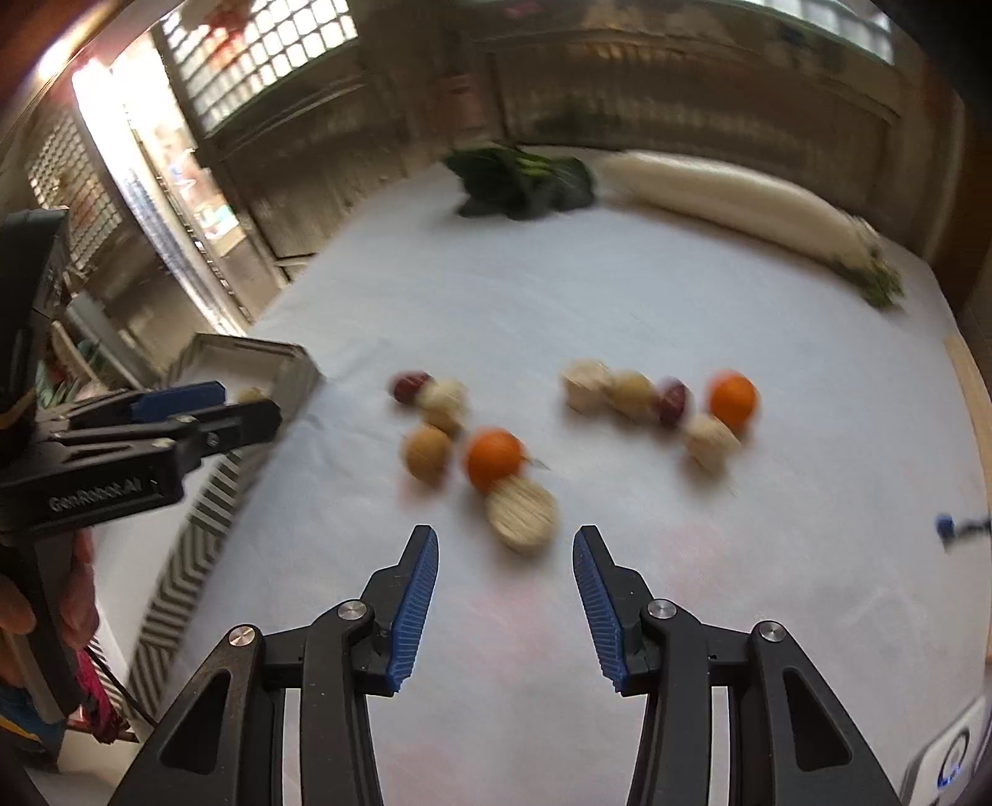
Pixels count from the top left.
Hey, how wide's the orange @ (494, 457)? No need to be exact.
Approx. 3 centimetres
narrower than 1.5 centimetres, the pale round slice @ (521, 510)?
Nope
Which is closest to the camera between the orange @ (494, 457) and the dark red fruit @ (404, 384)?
The orange
